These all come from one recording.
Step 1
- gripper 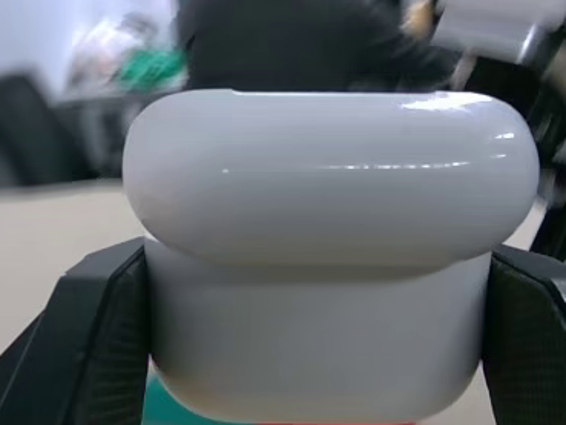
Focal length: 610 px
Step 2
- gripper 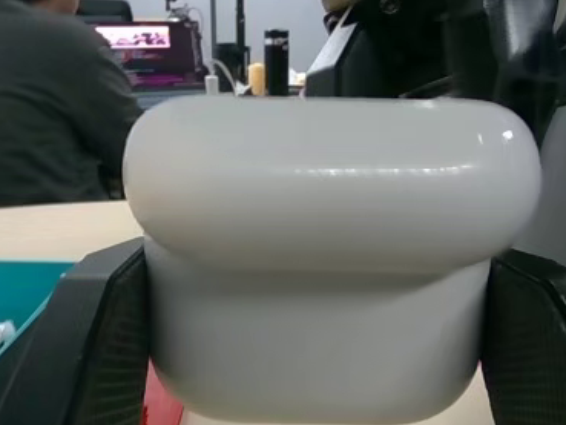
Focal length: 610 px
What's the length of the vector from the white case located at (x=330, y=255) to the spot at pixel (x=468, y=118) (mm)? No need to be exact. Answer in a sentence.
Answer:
The estimated distance from the spot at pixel (x=468, y=118) to the white case located at (x=330, y=255) is 25 millimeters.
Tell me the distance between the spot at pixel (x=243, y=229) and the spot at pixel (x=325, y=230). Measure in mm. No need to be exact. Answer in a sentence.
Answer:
Measured point to point, the spot at pixel (x=243, y=229) and the spot at pixel (x=325, y=230) are 10 millimeters apart.
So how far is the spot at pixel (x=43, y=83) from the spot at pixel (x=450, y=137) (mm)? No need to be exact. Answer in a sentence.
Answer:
From the spot at pixel (x=43, y=83) to the spot at pixel (x=450, y=137) it is 933 millimeters.
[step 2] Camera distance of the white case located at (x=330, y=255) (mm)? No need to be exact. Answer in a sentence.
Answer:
Seen from the camera, the white case located at (x=330, y=255) lies at a depth of 77 millimeters.
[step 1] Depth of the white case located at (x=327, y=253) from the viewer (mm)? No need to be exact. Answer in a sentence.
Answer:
The depth of the white case located at (x=327, y=253) is 80 millimeters.
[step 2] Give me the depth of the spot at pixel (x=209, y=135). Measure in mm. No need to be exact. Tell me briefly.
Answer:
The spot at pixel (x=209, y=135) sits 77 millimeters from the camera.
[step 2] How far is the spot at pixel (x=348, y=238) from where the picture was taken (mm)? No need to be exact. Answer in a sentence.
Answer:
The estimated depth of the spot at pixel (x=348, y=238) from the camera is 75 millimeters.
